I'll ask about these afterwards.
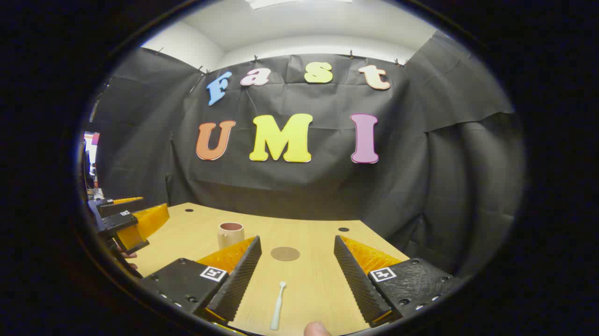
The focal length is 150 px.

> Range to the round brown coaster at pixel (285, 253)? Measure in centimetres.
The camera is 42.5 centimeters from the round brown coaster at pixel (285, 253).
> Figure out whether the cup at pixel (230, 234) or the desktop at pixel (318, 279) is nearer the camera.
The desktop is nearer.
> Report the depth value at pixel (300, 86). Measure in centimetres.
Looks like 87.8 centimeters.
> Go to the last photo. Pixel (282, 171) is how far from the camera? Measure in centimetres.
Pixel (282, 171) sits about 81.5 centimeters away.
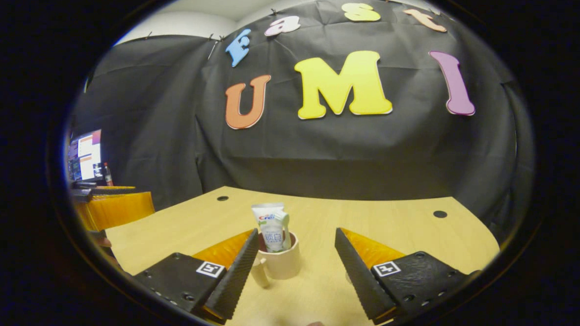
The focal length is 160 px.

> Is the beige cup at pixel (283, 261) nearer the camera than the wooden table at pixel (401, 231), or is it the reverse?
Closer: the beige cup
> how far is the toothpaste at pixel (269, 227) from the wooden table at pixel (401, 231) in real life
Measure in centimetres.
~34.8 centimeters
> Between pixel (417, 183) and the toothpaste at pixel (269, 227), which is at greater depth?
Pixel (417, 183) lies farther out.
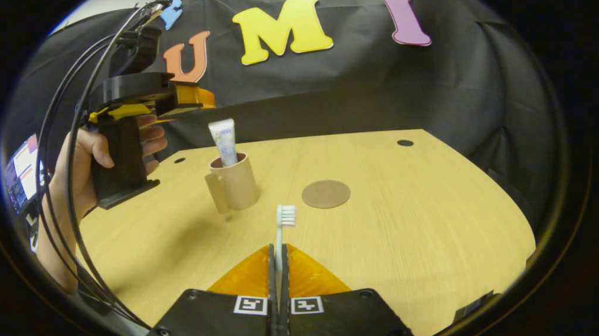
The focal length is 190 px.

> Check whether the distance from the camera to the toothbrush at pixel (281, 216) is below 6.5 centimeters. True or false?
False.
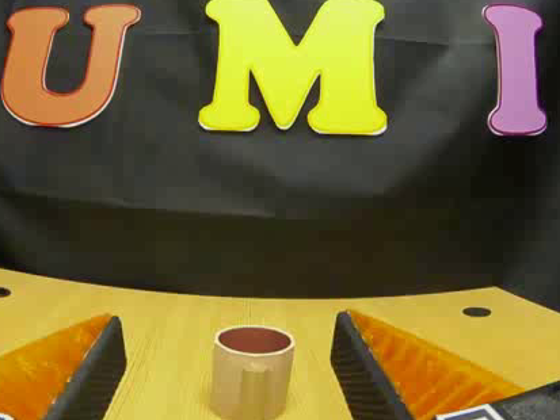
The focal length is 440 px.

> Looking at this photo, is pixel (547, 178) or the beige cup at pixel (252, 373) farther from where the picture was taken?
Pixel (547, 178) is deeper.
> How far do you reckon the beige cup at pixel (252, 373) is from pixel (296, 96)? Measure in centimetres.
Straight line: 56.7 centimeters.
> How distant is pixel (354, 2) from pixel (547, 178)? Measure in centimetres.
Around 56.8 centimeters, point to point.
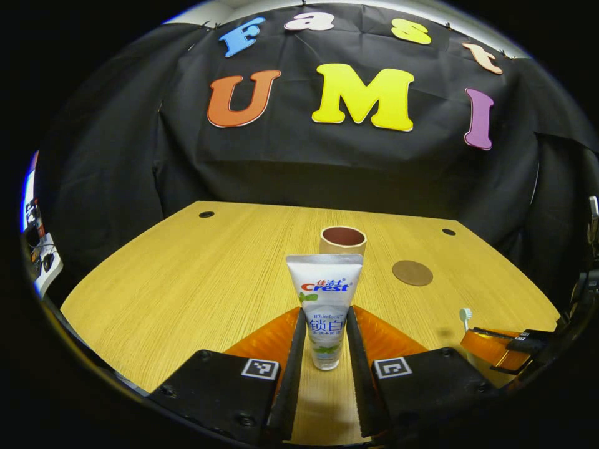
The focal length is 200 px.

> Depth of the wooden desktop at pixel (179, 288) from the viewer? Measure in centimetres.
I'd say 29.7 centimeters.
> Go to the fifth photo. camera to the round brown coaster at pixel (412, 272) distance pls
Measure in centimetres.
It's 34.2 centimeters away.
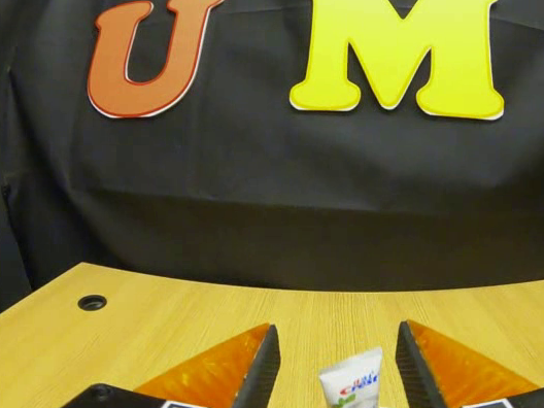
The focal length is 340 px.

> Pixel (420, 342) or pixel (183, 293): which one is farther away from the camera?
Pixel (183, 293) is further away.
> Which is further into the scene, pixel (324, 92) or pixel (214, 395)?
I'd go with pixel (324, 92).
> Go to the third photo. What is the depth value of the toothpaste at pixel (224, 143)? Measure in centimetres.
Close to 30.0 centimeters.
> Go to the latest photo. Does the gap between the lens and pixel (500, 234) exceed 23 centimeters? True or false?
True.
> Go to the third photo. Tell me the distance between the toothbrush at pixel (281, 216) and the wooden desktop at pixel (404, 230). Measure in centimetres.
Estimated: 19.2 centimeters.
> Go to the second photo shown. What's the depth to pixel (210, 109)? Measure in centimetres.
Somewhere near 85.6 centimeters.
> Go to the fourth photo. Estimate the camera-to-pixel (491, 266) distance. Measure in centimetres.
Estimated at 81.7 centimeters.
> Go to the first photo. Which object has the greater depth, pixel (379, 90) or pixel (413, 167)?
Pixel (379, 90) is farther.
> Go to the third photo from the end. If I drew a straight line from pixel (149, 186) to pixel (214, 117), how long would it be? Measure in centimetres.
Around 17.9 centimeters.
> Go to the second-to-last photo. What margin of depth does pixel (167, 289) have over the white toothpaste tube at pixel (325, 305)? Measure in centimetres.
It's 16.5 centimeters deeper.
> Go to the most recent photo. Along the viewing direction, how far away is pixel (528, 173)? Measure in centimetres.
41.5 centimeters or so.
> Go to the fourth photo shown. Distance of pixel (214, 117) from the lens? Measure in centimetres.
The camera is 73.4 centimeters from pixel (214, 117).
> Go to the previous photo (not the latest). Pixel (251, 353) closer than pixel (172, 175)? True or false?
True.
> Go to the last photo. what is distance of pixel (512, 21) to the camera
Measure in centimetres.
37.9 centimeters.
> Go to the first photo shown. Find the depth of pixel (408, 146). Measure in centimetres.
Close to 67.5 centimeters.
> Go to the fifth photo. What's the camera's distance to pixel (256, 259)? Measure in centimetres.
It's 39.3 centimeters away.
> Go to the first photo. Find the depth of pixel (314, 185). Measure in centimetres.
I'd estimate 78.3 centimeters.
